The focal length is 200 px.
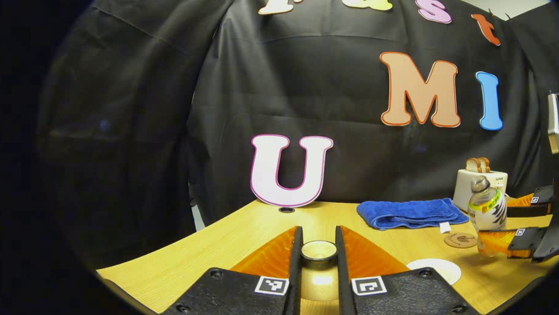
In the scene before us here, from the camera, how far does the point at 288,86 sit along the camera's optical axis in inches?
26.94

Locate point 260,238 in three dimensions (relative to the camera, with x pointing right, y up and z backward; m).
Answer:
(-0.050, -0.200, -0.389)

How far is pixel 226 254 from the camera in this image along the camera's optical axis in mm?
308

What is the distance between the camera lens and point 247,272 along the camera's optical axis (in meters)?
0.094

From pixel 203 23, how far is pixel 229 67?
26.9 centimetres

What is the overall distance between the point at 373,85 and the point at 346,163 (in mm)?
329

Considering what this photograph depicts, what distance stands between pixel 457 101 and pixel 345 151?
49.6 cm

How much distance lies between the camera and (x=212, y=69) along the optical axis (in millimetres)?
640

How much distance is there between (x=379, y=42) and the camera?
0.537 m

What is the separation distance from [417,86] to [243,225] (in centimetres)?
73.6

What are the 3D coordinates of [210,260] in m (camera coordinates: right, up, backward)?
(-0.131, -0.202, -0.280)

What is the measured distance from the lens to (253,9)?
0.672 meters

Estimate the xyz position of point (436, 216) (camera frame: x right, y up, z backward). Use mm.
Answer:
(423, -208, -390)

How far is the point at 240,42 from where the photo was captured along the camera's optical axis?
0.670m

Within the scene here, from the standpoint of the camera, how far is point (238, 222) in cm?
47.4

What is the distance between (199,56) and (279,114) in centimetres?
41.7

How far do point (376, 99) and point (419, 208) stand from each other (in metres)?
0.441

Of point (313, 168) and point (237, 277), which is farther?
point (313, 168)

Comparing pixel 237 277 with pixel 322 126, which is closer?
pixel 237 277

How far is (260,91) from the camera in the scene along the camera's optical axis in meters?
0.695

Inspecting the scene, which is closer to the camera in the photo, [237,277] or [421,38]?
[237,277]
